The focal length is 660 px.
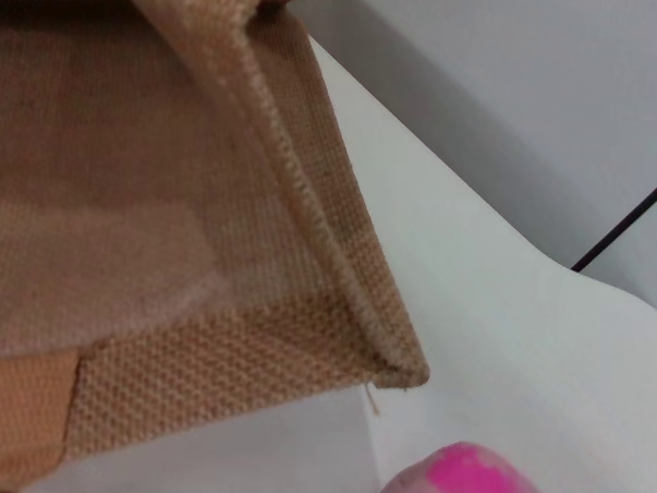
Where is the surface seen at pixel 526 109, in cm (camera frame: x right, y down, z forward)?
(9.2, -6.3, 30.7)

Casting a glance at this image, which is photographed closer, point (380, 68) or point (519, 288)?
point (519, 288)

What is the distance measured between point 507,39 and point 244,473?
0.707 ft

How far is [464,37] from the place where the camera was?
31.4cm

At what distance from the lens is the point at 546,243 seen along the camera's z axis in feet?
1.09

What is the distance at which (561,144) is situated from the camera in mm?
302

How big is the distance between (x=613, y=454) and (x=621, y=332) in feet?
0.19

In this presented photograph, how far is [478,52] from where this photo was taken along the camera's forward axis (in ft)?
1.02

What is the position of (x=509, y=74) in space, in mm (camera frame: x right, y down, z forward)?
(83, -79, 306)

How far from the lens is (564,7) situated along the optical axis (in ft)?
0.90

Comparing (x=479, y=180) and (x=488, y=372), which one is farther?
(x=479, y=180)

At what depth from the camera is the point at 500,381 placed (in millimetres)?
250

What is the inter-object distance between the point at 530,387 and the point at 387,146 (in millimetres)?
127

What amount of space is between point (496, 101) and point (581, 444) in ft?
0.53

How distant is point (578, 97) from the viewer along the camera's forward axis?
0.29 metres

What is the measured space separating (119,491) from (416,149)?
0.20m

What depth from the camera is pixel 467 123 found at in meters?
0.34

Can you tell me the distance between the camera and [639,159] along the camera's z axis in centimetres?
28.0

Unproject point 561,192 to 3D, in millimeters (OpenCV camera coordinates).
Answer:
(110, -25, 312)

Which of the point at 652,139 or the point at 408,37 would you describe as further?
the point at 408,37

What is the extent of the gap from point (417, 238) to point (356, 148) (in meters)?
0.05
